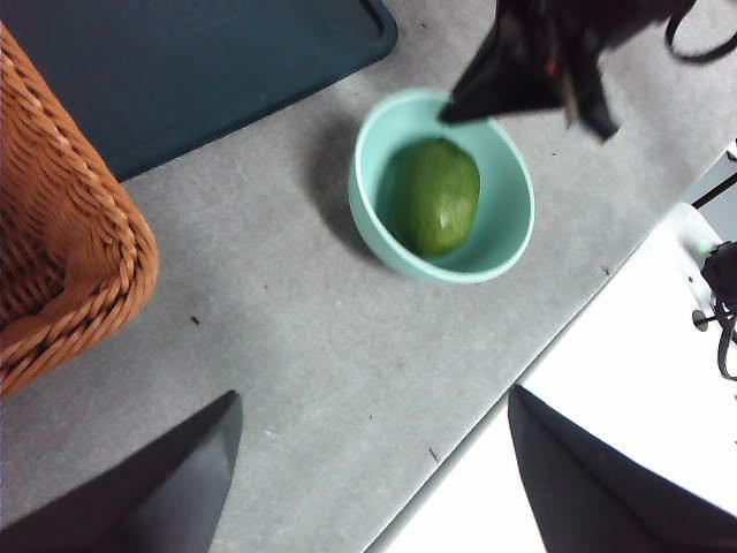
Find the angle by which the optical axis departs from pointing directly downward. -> 30°
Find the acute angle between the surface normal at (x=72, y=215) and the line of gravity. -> 71°
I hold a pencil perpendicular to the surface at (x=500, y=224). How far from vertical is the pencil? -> 63°
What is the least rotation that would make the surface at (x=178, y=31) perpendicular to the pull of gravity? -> 1°
